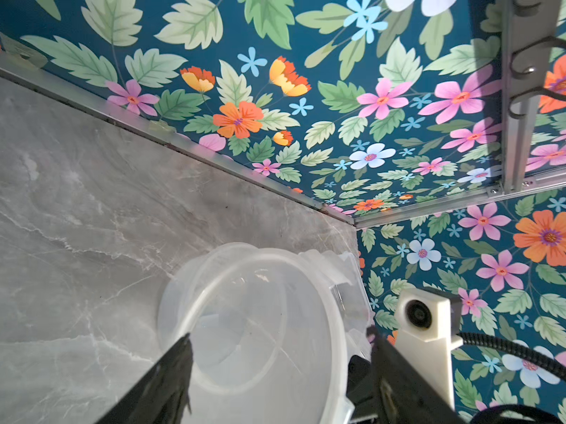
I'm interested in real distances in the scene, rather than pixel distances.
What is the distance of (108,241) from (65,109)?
5.64 inches

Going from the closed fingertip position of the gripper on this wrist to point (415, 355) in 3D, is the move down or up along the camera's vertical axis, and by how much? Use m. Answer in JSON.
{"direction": "down", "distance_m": 0.048}

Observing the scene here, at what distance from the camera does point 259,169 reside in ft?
1.60

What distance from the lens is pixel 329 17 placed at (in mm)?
237

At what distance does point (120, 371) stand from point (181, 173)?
0.765 feet

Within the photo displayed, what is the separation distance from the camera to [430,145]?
17.55 inches

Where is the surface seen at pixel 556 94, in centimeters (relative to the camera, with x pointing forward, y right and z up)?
(25.6, 30.0, 12.1)

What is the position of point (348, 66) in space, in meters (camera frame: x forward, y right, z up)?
(0.288, 0.080, 0.165)

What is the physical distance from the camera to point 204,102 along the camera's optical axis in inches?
12.72

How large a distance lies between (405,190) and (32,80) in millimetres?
702

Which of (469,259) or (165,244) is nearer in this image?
(165,244)

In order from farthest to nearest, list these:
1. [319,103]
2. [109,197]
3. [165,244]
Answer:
[319,103]
[165,244]
[109,197]

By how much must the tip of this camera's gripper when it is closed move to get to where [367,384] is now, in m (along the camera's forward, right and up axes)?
(0.060, 0.055, -0.056)

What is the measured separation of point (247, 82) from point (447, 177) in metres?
0.53

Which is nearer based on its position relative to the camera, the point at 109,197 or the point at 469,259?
the point at 109,197

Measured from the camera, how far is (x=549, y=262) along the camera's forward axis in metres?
0.54

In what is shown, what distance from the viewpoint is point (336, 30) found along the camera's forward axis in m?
0.25

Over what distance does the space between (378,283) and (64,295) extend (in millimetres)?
773

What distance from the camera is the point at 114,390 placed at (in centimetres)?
24.1

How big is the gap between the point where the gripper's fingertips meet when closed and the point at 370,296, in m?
0.78

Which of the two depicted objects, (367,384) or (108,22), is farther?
(108,22)

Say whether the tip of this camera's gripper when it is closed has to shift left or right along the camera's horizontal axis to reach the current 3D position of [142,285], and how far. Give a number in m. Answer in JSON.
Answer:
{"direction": "left", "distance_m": 0.167}

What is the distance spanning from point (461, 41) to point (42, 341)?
1.668 ft

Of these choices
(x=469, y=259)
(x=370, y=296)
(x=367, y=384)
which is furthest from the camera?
(x=370, y=296)

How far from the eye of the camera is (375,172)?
52.8 cm

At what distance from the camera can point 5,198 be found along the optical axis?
0.22 m

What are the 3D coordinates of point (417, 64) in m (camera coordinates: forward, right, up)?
(0.290, 0.167, 0.170)
